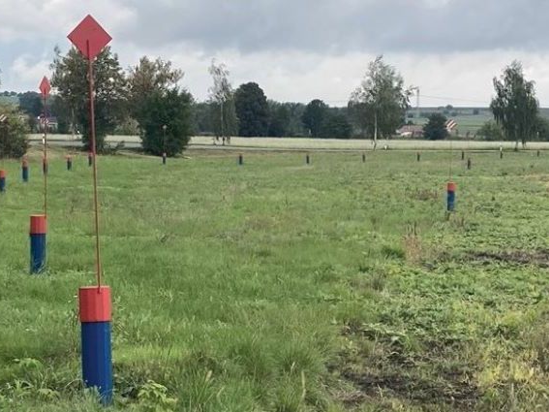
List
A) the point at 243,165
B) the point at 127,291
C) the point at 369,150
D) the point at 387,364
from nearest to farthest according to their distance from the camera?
the point at 387,364, the point at 127,291, the point at 243,165, the point at 369,150

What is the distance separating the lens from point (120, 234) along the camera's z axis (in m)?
11.8

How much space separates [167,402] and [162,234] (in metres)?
7.84

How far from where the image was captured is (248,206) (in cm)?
1665

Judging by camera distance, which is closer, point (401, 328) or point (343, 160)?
point (401, 328)

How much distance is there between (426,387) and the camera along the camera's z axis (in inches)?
195

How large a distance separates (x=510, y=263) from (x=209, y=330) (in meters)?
5.35

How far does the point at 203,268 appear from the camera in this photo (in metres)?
8.58

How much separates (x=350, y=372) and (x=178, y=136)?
55.6 metres

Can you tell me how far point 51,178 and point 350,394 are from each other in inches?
893

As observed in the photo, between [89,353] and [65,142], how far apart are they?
216 feet

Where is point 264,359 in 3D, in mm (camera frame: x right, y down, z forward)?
(-65, 1034, 5005)

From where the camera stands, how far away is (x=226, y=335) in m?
5.49

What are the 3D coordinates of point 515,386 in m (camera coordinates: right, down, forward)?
(1.58, 1.18, 4.83)

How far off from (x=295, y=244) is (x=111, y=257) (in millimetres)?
2856

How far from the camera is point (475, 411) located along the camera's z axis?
451 cm

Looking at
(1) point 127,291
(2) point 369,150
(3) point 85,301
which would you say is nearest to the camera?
(3) point 85,301

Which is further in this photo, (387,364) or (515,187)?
(515,187)

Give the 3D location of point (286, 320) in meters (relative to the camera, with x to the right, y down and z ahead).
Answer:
(0.10, 0.96, 6.22)

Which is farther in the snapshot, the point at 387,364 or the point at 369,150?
the point at 369,150

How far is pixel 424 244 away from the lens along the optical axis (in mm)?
11197

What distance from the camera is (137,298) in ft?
22.5

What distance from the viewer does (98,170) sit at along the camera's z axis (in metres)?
33.5
